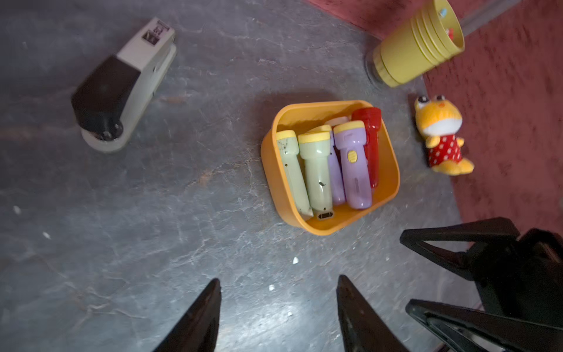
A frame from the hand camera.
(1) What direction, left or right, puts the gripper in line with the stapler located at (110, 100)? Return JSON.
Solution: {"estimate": "left"}
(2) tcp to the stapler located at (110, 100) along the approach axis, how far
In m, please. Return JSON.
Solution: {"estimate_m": 0.11}
